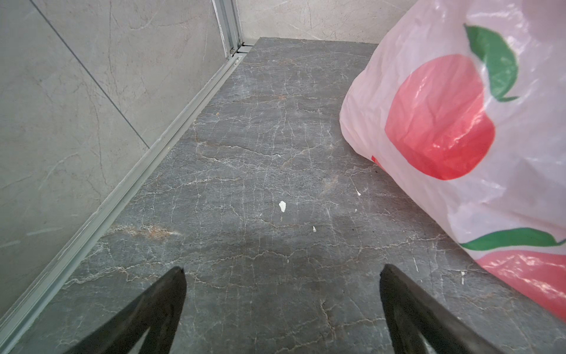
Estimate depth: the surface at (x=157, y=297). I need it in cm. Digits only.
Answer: 7.4
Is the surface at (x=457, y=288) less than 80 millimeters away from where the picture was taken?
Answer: no
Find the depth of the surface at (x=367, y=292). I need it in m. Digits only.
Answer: 0.136
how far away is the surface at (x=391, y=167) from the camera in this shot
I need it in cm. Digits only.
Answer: 14.9
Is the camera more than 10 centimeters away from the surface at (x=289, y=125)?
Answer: yes
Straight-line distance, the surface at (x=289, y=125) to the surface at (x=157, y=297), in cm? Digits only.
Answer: 20.1
